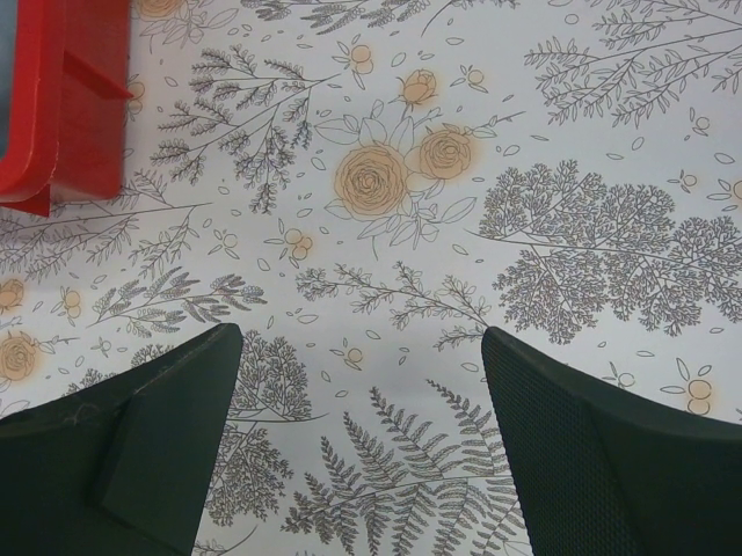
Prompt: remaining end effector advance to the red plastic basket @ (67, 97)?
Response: 128 mm.

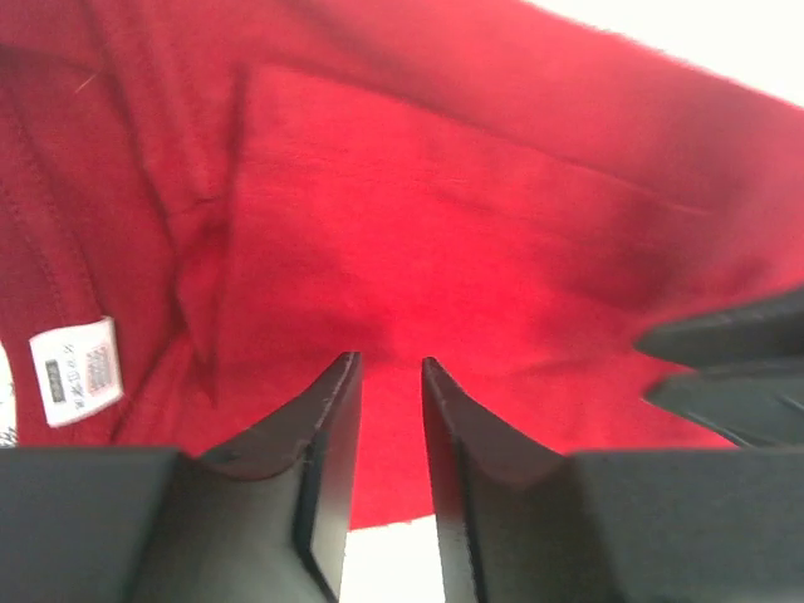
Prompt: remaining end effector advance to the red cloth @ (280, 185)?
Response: 31 mm.

